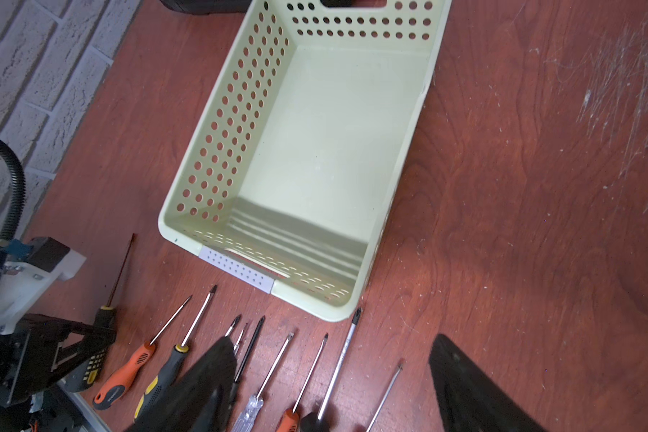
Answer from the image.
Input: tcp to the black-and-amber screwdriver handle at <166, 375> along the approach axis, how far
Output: Approx. 0.106 metres
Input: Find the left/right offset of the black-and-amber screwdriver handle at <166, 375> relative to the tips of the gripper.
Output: 0.195 metres to the left
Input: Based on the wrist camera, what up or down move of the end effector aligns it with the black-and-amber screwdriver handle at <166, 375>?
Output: 0.190 metres down
